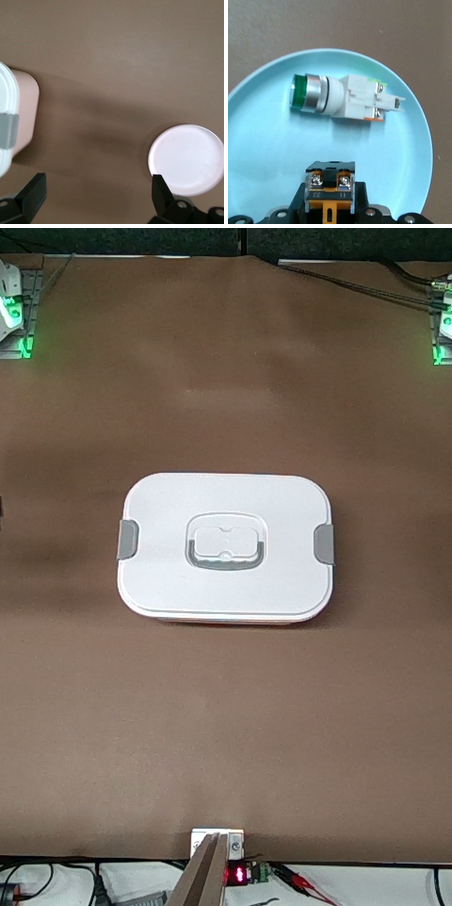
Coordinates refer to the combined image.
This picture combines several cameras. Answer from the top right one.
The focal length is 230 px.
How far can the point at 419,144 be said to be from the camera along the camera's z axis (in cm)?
20.7

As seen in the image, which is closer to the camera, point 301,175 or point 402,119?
point 301,175

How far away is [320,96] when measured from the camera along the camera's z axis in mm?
155

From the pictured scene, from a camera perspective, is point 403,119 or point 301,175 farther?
point 403,119

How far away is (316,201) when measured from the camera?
122 mm

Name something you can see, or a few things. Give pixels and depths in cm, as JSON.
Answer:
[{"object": "orange switch", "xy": [330, 192], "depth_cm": 12.5}, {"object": "white-and-green switch", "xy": [342, 96], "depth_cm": 16.0}]

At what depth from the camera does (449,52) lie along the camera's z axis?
230 millimetres

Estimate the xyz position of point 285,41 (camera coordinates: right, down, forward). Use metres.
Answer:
(-0.042, -0.053, 0.174)

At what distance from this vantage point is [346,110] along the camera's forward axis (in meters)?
0.156

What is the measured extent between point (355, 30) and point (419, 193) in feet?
0.514

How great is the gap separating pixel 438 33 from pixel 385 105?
116mm

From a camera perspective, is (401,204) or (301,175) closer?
(301,175)

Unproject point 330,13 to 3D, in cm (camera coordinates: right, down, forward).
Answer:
(-0.7, -8.1, 18.5)

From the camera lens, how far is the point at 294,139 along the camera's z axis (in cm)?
17.6

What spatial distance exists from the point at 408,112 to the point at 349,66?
69 millimetres

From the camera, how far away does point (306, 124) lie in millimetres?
178

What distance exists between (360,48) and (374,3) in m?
0.043

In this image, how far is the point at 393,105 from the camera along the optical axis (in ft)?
0.546
